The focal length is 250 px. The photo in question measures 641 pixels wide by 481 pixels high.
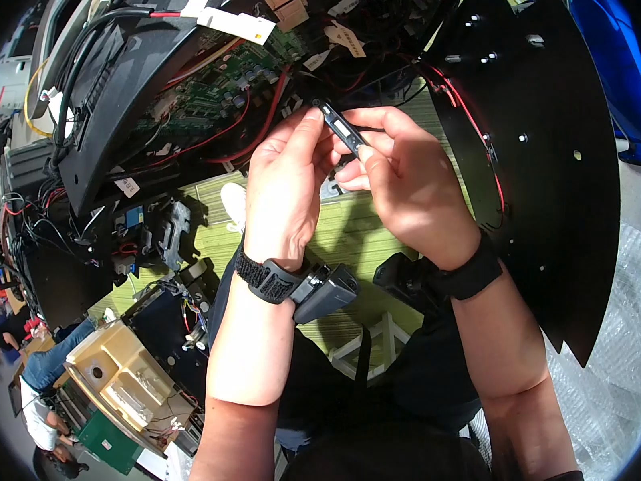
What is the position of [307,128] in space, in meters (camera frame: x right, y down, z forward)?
(-0.011, -0.087, 0.179)

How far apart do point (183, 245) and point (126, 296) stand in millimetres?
698

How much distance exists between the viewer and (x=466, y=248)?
141 millimetres

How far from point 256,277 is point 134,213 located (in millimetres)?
617

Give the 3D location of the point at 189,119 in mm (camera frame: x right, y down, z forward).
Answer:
(-116, -105, 175)

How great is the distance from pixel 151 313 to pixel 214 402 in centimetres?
54.2

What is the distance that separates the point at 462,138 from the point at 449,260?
0.764 ft

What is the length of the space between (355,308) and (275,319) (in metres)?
0.624

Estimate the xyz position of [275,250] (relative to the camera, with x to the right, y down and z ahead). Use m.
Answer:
(-0.033, 0.007, 0.179)

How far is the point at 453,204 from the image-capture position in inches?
5.44

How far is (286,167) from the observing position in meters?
0.170

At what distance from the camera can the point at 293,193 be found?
0.558ft

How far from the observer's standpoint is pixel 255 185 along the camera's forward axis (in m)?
0.175

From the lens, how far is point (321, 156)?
0.774ft

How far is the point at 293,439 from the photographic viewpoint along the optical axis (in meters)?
0.344

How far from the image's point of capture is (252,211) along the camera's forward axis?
0.176 m

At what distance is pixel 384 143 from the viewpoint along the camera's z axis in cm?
18.9
